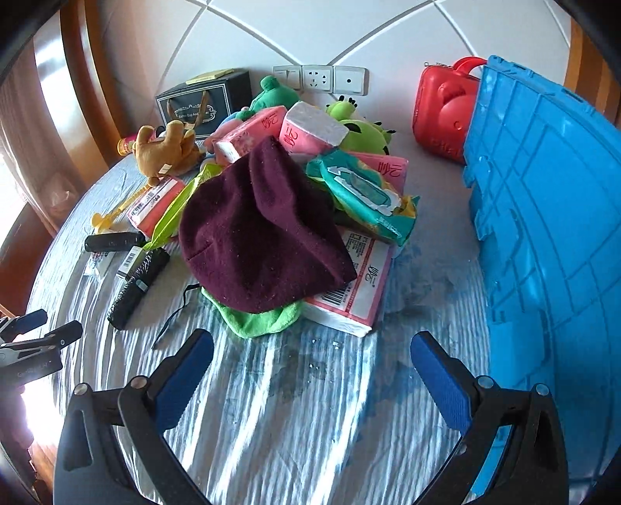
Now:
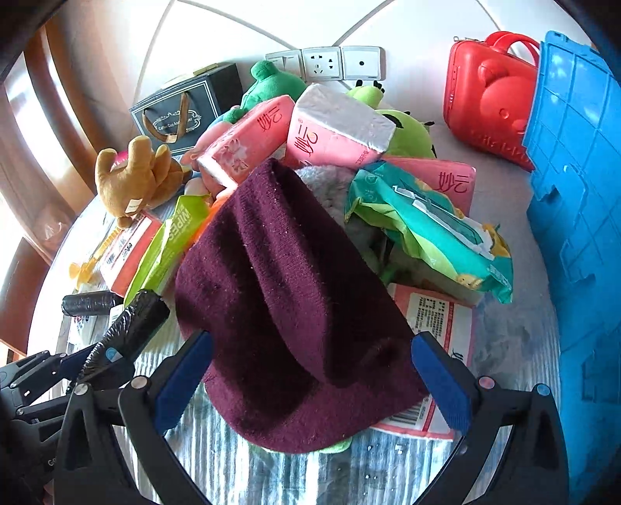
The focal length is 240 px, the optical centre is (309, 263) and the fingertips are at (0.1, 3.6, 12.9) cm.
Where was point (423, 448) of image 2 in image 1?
[356, 349]
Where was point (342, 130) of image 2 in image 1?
[311, 131]
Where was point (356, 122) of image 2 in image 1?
[321, 127]
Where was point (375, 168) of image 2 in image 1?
[328, 156]
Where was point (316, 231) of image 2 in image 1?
[298, 181]
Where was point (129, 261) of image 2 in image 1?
[156, 208]
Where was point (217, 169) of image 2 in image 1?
[232, 150]
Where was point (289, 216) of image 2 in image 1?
[282, 170]
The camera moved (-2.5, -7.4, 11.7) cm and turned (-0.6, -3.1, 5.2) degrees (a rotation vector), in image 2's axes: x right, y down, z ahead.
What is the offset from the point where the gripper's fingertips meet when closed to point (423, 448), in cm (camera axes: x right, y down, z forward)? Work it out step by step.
Match in image 1: (356, 349)
Lens distortion: too large to triangulate
Estimated depth ≈ 14.8 cm
Right of the camera ≈ 10.2 cm
Down from the camera ≈ 16.7 cm
From the fingertips = (right, down, depth) - fingertips = (10.2, 16.7, 14.8) - (0.1, 3.6, 12.9) = (10.1, 13.1, 1.9) cm
Is that point where the fingertips would close? no
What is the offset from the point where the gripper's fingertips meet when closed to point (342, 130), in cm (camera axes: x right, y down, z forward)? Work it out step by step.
Match in image 1: (311, 131)
Lens distortion: too large to triangulate
Estimated depth ≈ 17.6 cm
Right of the camera ≈ 2.7 cm
Down from the camera ≈ -11.1 cm
From the fingertips = (right, down, depth) - fingertips = (2.7, -11.1, 17.6) - (0.1, 3.6, 12.9) = (2.6, -14.7, 4.7) cm
Is that point where the fingertips would close? no
